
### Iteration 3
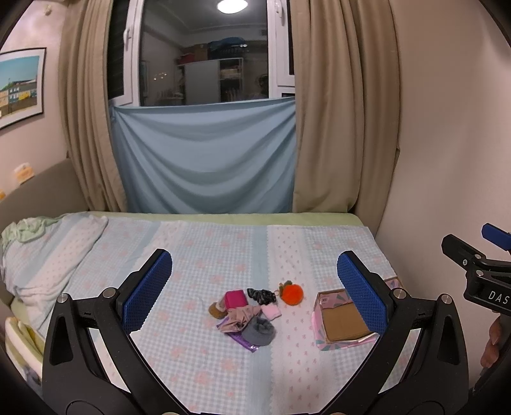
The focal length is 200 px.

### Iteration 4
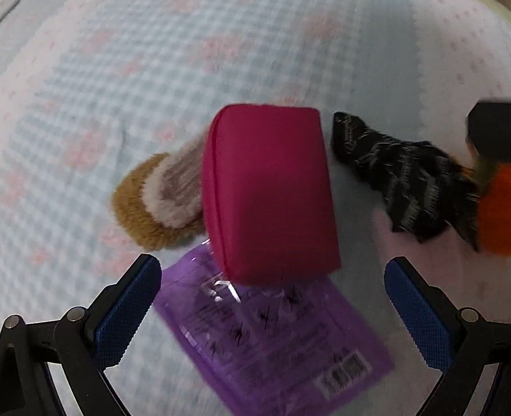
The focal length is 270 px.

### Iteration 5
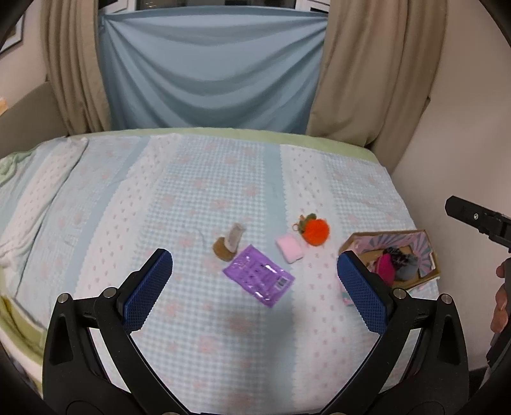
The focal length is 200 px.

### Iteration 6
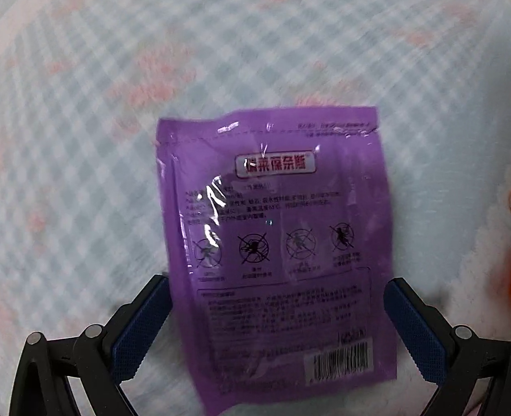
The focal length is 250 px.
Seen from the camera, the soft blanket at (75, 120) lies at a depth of 11 centimetres.
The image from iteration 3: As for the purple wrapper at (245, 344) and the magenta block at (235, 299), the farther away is the magenta block.
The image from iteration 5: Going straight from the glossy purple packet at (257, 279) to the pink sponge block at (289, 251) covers 12 centimetres.
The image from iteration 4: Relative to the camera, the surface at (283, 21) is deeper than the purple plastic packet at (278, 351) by 9 centimetres.
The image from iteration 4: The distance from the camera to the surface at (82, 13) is 26 centimetres.
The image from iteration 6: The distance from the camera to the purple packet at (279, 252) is 10 centimetres.
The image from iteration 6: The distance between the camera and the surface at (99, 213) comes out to 11 centimetres.
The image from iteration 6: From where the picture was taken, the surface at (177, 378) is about 10 centimetres away.
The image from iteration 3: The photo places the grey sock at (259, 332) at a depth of 50 centimetres.
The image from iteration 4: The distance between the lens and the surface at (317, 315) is 15 centimetres.
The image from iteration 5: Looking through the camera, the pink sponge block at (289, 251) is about 53 centimetres away.
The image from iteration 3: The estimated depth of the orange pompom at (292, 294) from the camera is 67 centimetres.
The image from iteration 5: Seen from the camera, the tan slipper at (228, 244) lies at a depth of 50 centimetres.
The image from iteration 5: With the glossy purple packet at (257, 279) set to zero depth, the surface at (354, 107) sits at 26 centimetres.
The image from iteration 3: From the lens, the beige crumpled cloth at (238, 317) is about 54 centimetres away.
